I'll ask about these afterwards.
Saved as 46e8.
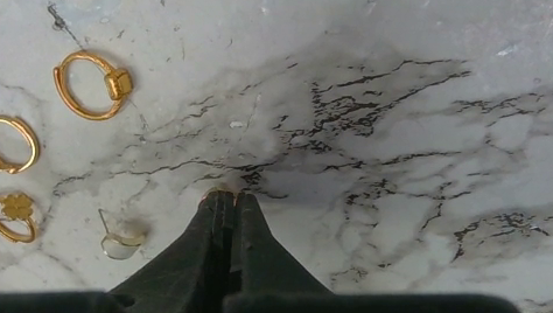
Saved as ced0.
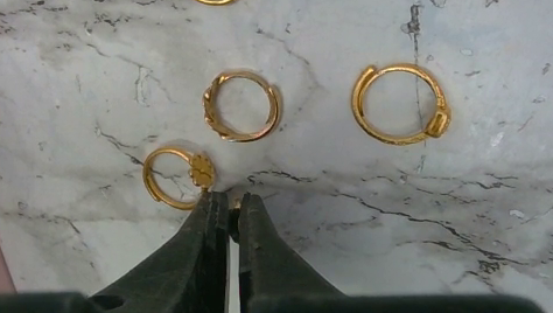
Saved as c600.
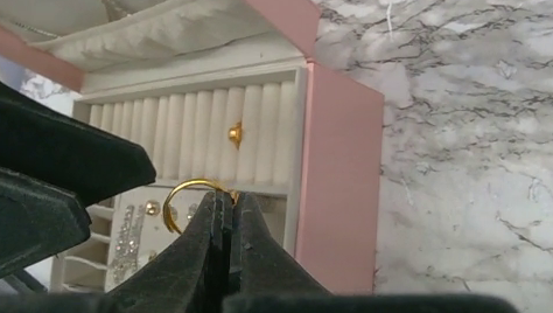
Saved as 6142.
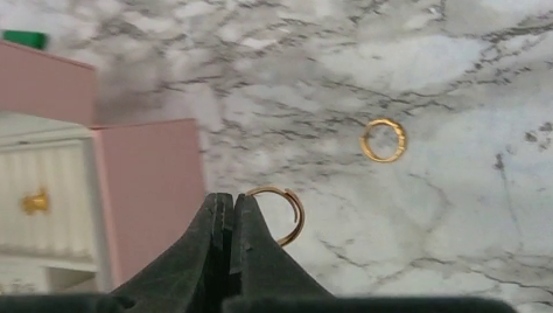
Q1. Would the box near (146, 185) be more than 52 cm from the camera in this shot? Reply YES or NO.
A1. NO

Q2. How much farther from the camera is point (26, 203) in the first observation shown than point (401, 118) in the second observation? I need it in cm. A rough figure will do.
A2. 4 cm

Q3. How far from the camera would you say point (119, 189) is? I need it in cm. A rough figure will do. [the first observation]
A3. 16 cm

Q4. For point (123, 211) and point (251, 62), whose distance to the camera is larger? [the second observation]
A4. point (123, 211)

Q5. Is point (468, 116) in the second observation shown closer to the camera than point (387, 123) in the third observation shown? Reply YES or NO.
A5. YES

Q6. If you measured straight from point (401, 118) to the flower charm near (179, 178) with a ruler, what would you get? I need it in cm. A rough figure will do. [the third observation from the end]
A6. 7 cm

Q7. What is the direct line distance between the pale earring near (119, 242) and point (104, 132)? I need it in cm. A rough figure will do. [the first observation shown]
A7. 4 cm

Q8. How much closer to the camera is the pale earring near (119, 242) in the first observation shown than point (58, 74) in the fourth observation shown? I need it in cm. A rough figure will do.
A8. 4 cm

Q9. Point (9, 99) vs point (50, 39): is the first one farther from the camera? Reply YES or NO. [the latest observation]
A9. NO

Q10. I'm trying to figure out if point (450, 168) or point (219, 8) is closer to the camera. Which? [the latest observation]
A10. point (450, 168)

